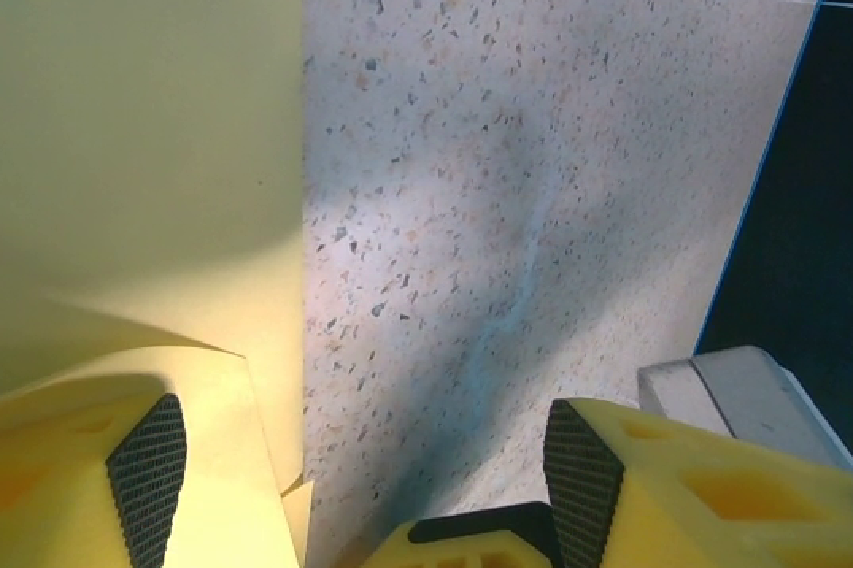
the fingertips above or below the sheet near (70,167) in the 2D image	Below.
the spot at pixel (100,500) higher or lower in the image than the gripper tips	Lower.
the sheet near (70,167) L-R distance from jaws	Left 35 millimeters.
